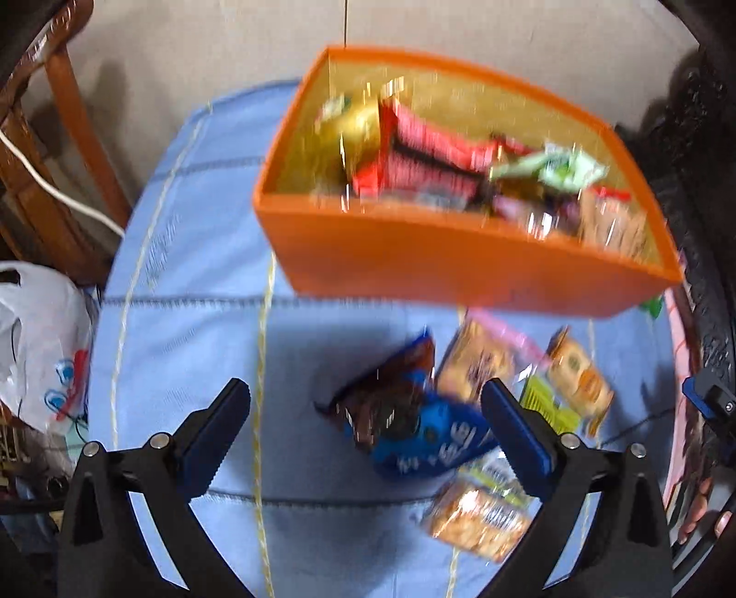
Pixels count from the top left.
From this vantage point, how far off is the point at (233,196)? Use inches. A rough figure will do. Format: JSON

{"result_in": 10}

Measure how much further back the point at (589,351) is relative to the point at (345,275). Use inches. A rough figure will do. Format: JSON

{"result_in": 2}

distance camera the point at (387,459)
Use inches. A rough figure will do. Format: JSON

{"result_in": 6}

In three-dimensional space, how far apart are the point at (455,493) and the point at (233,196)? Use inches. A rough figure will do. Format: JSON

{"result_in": 13}

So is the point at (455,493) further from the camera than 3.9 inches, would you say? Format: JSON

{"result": true}

